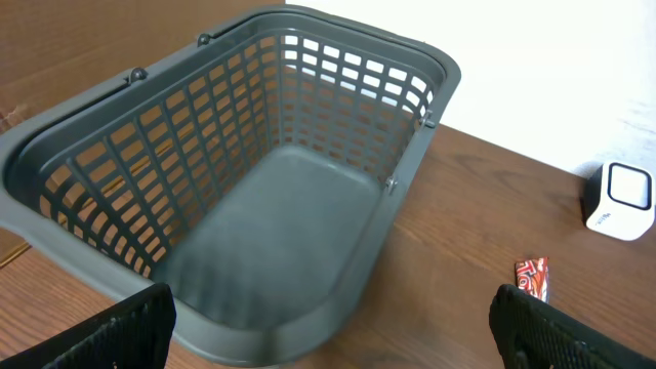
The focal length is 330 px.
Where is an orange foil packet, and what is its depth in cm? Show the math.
Location: (531, 270)
Edges: (517, 279), (547, 279)
Size in pixels = 547 - 517 = 30 px
Actual size ≈ 4.3 cm
Depth = focal length · actual size / size in pixels = 330 · 4.3 / 30 = 47.3 cm
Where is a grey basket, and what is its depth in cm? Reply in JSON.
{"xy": [221, 168], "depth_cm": 52.1}
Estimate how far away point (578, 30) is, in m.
0.56
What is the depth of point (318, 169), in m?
0.62
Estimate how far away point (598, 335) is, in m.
0.07
